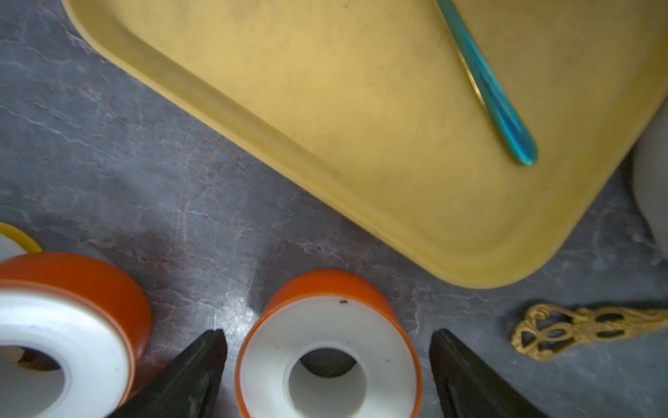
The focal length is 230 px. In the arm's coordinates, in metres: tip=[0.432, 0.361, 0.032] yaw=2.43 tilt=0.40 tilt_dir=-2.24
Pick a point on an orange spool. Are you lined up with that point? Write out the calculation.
Orange spool: at (325, 315)
Where the gripper would land: (328, 341)
Offset right in the image ≈ -0.002 m
Offset up in the image ≈ 0.013 m
Image right, in the arm's axes = (cos(yaw), sin(yaw)) = (cos(2.43), sin(2.43)) = (-0.757, 0.653)
Image up, in the arm's axes = (-sin(yaw), cos(yaw)) = (-0.653, -0.757)
Move = offset right × image right + offset up × image up = -0.002 × (-0.757, 0.653) + 0.013 × (-0.653, -0.757) = (-0.007, -0.011) m
Goal = tip + move = (0.432, 0.361) + (-0.007, -0.011) = (0.425, 0.350) m
Distance to move = √((-0.007)² + (-0.011)²) = 0.013 m
Lined up (within 0.02 m)? 0.013 < 0.02, so yes
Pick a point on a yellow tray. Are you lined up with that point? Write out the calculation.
Yellow tray: at (362, 145)
Where the gripper would land: (328, 341)
Offset right in the image ≈ 0.013 m
Offset up in the image ≈ 0.076 m
Image right, in the arm's axes = (cos(yaw), sin(yaw)) = (cos(2.43), sin(2.43)) = (-0.757, 0.653)
Image up, in the arm's axes = (-sin(yaw), cos(yaw)) = (-0.653, -0.757)
Move = offset right × image right + offset up × image up = 0.013 × (-0.757, 0.653) + 0.076 × (-0.653, -0.757) = (-0.059, -0.049) m
Goal = tip + move = (0.432, 0.361) + (-0.059, -0.049) = (0.373, 0.312) m
Distance to move = √((-0.059)² + (-0.049)²) = 0.077 m
Lined up (within 0.02 m)? 0.077 ≥ 0.02, so no
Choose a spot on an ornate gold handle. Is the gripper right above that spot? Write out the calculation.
Ornate gold handle: at (579, 325)
Where the gripper would land: (328, 341)
Offset right in the image ≈ 0.114 m
Offset up in the image ≈ 0.002 m
Image right, in the arm's axes = (cos(yaw), sin(yaw)) = (cos(2.43), sin(2.43)) = (-0.757, 0.653)
Image up, in the arm's axes = (-sin(yaw), cos(yaw)) = (-0.653, -0.757)
Move = offset right × image right + offset up × image up = 0.114 × (-0.757, 0.653) + 0.002 × (-0.653, -0.757) = (-0.088, 0.073) m
Goal = tip + move = (0.432, 0.361) + (-0.088, 0.073) = (0.344, 0.434) m
Distance to move = √((-0.088)² + 0.073²) = 0.114 m
Lined up (within 0.02 m)? 0.114 ≥ 0.02, so no
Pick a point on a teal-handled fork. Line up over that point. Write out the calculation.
Teal-handled fork: at (495, 90)
Where the gripper would land: (328, 341)
Offset right in the image ≈ 0.067 m
Offset up in the image ≈ 0.096 m
Image right, in the arm's axes = (cos(yaw), sin(yaw)) = (cos(2.43), sin(2.43)) = (-0.757, 0.653)
Image up, in the arm's axes = (-sin(yaw), cos(yaw)) = (-0.653, -0.757)
Move = offset right × image right + offset up × image up = 0.067 × (-0.757, 0.653) + 0.096 × (-0.653, -0.757) = (-0.113, -0.029) m
Goal = tip + move = (0.432, 0.361) + (-0.113, -0.029) = (0.319, 0.332) m
Distance to move = √((-0.113)² + (-0.029)²) = 0.117 m
Lined up before the move (within 0.02 m)? 0.117 ≥ 0.02, so no
